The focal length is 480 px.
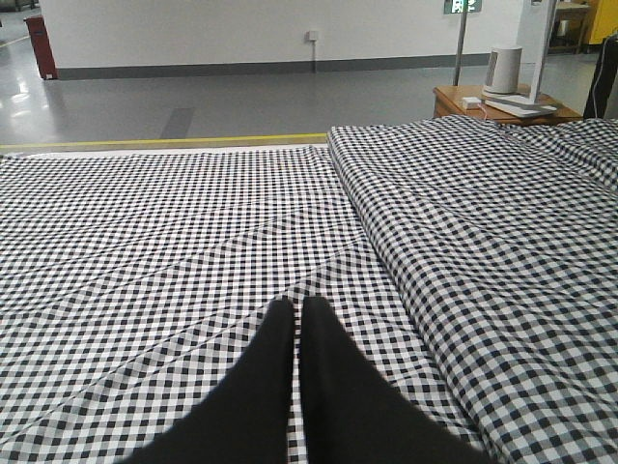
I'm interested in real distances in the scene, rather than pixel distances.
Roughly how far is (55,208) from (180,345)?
0.63m

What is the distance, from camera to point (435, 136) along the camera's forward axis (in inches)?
50.02

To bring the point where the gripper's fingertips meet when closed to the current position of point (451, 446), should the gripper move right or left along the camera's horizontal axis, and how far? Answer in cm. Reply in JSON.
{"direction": "right", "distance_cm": 1.9}

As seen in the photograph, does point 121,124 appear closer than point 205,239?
No

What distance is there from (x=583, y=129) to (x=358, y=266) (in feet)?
3.14

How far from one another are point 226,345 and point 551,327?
0.45 meters

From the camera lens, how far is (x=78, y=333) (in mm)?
764

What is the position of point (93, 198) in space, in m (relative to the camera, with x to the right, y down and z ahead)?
(-0.513, -0.033, 1.195)

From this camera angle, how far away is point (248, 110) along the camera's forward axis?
3582mm

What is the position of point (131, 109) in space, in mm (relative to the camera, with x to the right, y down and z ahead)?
(-1281, -785, 3674)

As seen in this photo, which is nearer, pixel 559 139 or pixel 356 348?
pixel 356 348

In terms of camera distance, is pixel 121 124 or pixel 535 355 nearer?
pixel 535 355

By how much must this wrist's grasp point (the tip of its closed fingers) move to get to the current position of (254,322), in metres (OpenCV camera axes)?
(-0.072, 0.147, 0.646)

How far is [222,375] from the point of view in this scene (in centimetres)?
68.0

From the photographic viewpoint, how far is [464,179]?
1.04m

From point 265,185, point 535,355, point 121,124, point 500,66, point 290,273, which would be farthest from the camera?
point 121,124

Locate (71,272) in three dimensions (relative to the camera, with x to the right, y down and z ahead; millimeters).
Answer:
(-433, 115, 916)

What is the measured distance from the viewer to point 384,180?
1.06 metres

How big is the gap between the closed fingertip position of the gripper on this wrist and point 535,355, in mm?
562

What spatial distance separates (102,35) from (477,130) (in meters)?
4.11

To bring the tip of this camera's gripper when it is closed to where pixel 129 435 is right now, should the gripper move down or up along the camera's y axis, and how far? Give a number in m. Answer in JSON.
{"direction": "down", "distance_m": 0.247}

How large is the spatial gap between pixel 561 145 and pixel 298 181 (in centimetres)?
70.2

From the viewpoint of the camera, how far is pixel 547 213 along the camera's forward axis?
0.89 metres

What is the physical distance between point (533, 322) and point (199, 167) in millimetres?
975

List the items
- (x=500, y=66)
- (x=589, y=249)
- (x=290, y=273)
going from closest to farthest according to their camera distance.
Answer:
(x=589, y=249) < (x=290, y=273) < (x=500, y=66)

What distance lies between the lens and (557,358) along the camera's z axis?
58.3 cm

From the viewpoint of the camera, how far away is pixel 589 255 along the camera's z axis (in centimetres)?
75.0
